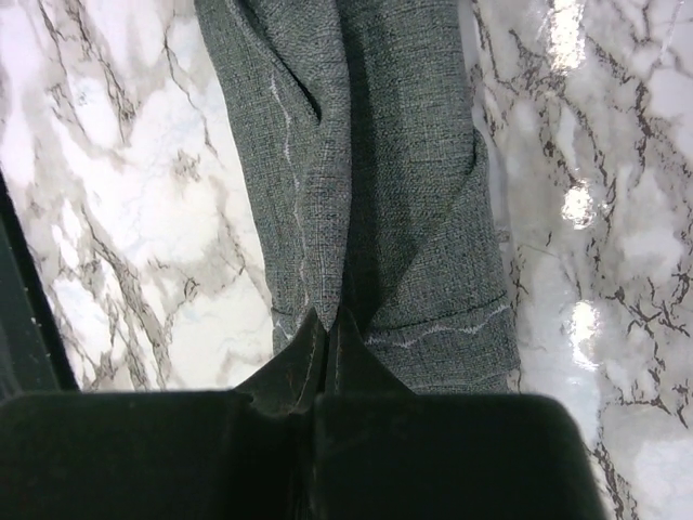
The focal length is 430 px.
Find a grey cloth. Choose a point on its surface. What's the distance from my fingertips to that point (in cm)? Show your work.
Where the fingertips would meet: pixel (332, 318), depth ≈ 14.9 cm
Grey cloth: pixel (362, 151), depth ≈ 15.1 cm
Ahead = object depth - fingertip depth = 15.1 - 14.9 = 0.2 cm
Right of the fingertips ≈ 1.1 cm
Down from the fingertips ≈ -5.9 cm
Straight-line distance = √(ahead² + right² + down²) = √(0.2² + 1.1² + (-5.9)²) = 6.0 cm
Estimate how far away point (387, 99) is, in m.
0.144
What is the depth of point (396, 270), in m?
0.155
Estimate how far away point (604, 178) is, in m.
0.134
